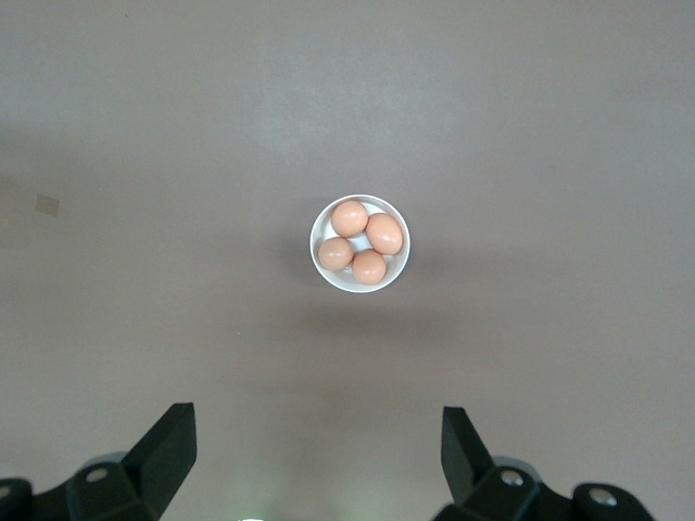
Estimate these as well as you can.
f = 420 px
If only a small patch of counter is free, is the white bowl seen at (321,232) the better one to put there rather than the top egg seen at (349,219)?

No

If the white bowl seen at (321,232) were used as a stand-in for the size of the orange-brown egg seen at (384,233), would that underestimate or overestimate the size of the orange-brown egg seen at (384,233)?

Overestimate

